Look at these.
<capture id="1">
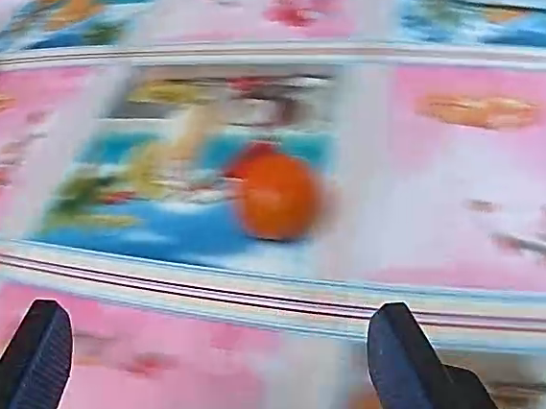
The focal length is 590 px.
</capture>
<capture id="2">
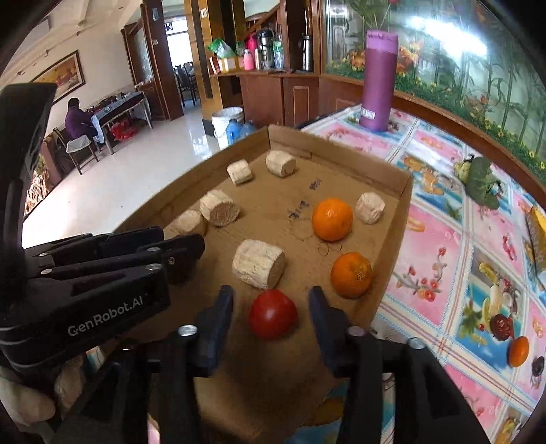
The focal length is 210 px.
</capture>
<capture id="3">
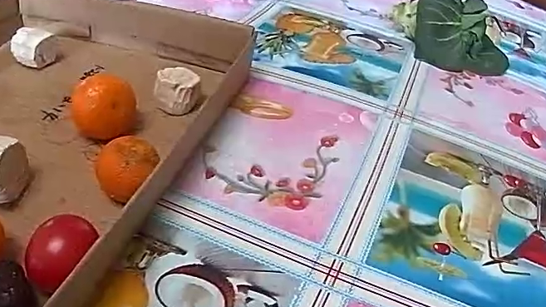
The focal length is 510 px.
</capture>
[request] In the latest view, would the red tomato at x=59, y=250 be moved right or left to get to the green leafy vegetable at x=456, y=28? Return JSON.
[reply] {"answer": "right"}
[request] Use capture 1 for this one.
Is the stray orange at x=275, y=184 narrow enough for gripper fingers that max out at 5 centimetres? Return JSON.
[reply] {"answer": true}
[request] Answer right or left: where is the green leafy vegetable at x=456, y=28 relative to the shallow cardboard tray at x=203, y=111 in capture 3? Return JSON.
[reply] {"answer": "right"}
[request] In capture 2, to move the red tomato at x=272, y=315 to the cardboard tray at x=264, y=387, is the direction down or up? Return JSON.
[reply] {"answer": "down"}
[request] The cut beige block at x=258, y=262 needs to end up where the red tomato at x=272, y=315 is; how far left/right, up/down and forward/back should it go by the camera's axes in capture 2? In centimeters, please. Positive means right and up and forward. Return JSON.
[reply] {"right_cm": 0.8, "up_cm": -2.8, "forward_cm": -2.0}
